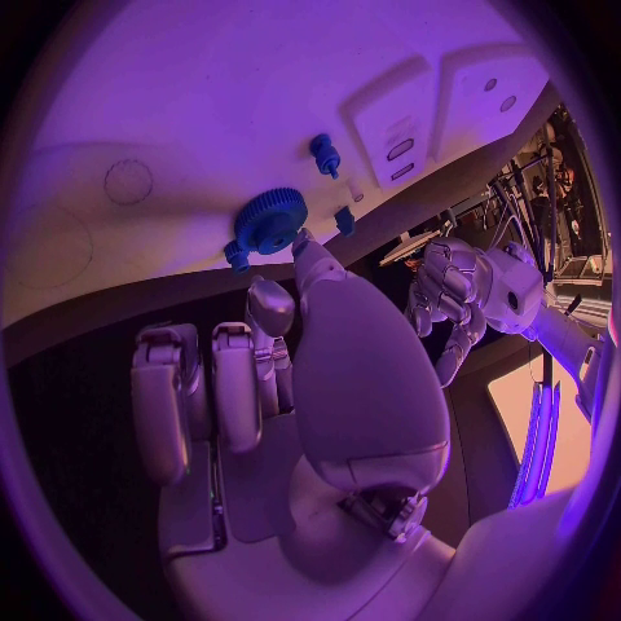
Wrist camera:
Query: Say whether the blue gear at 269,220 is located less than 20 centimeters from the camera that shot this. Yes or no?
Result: Yes.
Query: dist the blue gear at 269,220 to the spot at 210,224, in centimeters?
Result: It's about 4.2 centimeters.
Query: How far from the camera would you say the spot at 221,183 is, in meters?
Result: Maybe 0.079 meters.
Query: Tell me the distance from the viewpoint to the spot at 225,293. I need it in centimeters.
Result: It's 27.5 centimeters away.
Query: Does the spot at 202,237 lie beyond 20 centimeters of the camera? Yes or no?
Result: No.
